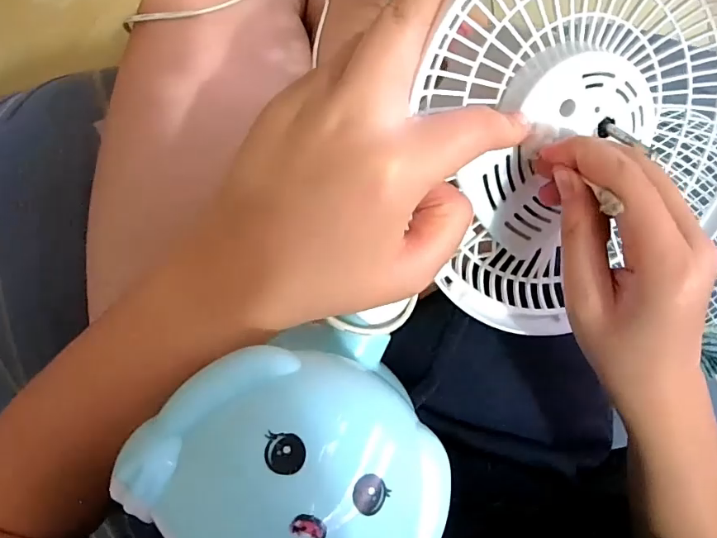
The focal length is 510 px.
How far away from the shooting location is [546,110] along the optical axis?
209mm

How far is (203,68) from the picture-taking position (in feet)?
0.970

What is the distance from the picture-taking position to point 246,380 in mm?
167

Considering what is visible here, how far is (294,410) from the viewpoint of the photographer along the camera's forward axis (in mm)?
159

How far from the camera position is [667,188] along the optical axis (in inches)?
6.74

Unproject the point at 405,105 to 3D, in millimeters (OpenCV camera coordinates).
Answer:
(16, -56, 168)

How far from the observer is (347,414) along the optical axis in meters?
0.166

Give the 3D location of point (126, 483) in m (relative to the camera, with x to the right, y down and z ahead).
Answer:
(-0.079, 0.071, 0.147)

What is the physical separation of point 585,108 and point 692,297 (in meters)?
0.100

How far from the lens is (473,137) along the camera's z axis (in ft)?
0.557

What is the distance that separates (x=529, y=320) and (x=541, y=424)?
93mm

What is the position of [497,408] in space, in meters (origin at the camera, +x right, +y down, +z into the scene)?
(0.088, 0.088, 0.306)

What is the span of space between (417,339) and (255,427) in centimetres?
16.2

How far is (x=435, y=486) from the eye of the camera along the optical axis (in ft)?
0.576

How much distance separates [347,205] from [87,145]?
1.010ft

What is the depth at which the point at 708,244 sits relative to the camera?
0.169m
